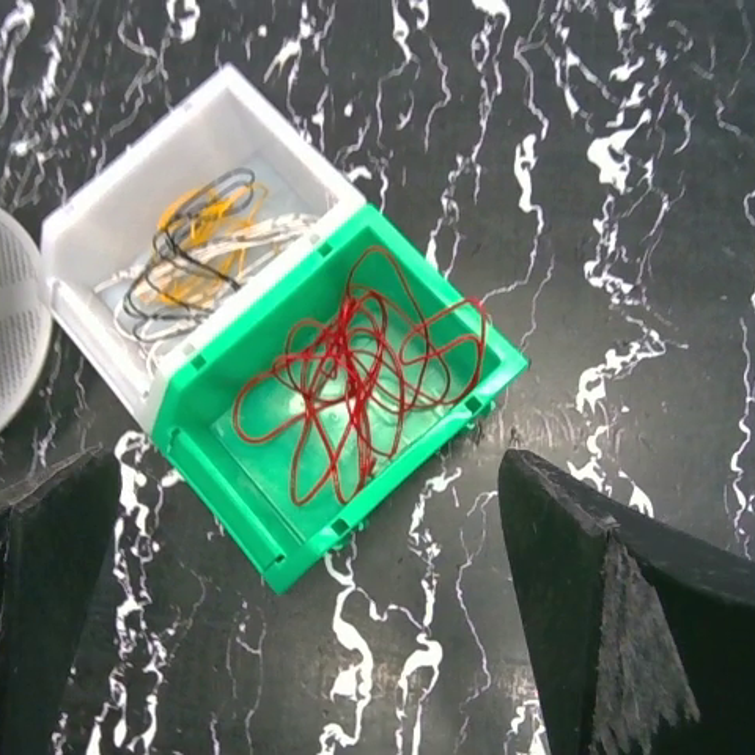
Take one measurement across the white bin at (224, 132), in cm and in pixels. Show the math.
Real size ≈ 18.0 cm
Opposite edges: (79, 343), (293, 129)
Size in pixels = √((293 − 79)² + (343 − 129)²) = 303 px
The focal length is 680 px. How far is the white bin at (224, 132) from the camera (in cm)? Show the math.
Depth = focal length × real size ÷ size in pixels = 680 × 18.0 ÷ 303 = 40.4 cm
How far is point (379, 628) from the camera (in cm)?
39.7
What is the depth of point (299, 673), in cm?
39.8
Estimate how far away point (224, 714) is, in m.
0.400
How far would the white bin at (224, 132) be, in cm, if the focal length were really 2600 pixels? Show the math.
Depth = focal length × real size ÷ size in pixels = 2600 × 18.0 ÷ 303 = 154.5 cm
